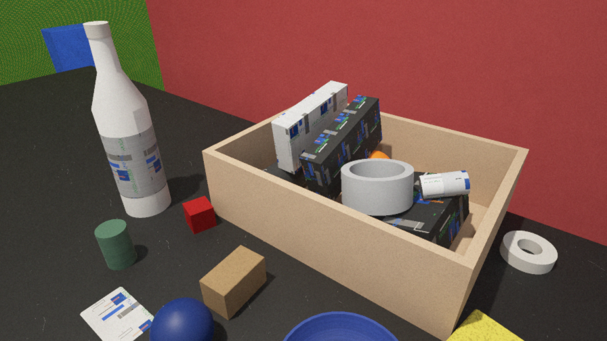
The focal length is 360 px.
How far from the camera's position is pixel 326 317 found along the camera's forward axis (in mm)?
394

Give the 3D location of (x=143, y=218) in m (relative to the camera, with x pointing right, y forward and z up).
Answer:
(-0.267, 0.603, -0.081)

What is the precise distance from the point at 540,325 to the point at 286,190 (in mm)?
345

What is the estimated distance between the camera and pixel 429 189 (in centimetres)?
48.6

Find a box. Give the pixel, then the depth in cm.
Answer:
[233,281], 43.0 cm

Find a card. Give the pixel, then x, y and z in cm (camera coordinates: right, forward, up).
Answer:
(118,317), at (-22.7, 44.1, -18.0)

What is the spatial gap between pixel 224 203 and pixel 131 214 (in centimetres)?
16.6

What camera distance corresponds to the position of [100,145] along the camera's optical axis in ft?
2.712

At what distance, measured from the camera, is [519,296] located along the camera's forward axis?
0.465 m

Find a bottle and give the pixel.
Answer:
[126, 130]

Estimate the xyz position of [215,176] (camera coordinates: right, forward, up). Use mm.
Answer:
(-138, 562, -10)

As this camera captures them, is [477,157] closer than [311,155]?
No

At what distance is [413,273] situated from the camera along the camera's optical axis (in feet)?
1.298

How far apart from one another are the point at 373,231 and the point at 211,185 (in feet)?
0.948

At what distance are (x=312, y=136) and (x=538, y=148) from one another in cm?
55.2

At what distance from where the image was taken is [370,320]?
0.387 metres

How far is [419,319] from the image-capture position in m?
0.420

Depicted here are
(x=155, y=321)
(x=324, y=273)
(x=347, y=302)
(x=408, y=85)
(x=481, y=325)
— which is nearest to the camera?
(x=155, y=321)

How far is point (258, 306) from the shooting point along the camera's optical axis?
1.488 ft

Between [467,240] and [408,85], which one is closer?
[467,240]
